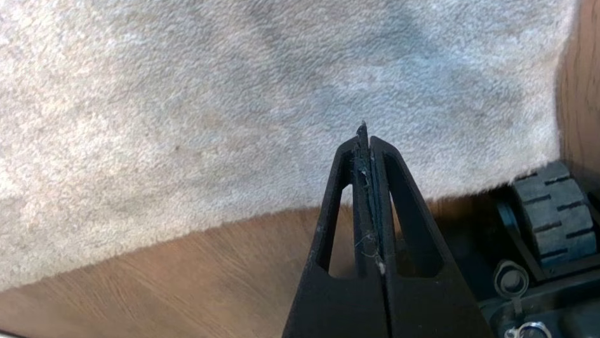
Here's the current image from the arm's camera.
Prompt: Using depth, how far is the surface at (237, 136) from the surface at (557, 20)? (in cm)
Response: Roughly 28.8 centimeters.

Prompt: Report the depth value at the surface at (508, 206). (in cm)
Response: Roughly 38.3 centimeters.

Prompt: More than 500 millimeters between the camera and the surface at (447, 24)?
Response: No.

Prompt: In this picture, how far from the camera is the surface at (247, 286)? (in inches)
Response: Roughly 21.8 inches.

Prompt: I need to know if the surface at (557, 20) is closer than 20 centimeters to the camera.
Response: No.

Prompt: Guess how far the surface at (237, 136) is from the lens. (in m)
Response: Roughly 0.378 meters.

